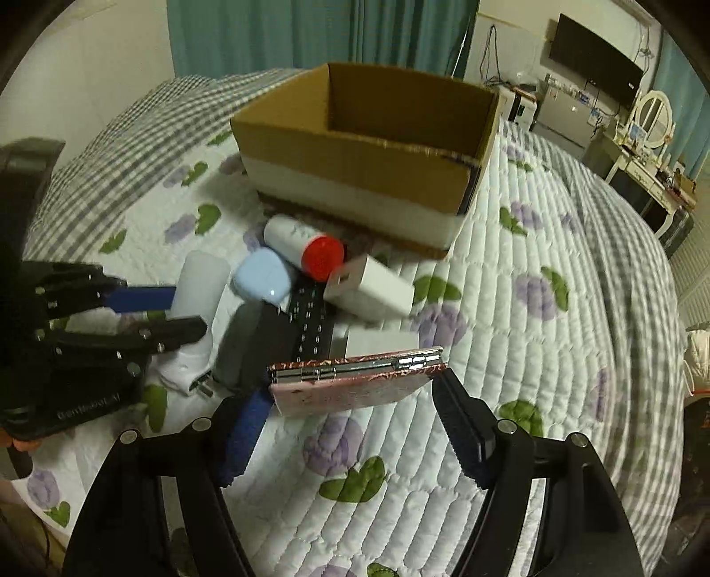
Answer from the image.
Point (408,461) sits 6.1 inches from the camera.
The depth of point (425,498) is 5.3 inches.
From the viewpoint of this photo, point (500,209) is 10.5 inches away.
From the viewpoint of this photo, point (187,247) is 8.9 inches away.
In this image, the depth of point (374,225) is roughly 8.9 inches.
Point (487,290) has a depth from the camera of 8.4 inches.
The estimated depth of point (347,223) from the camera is 9.5 inches.
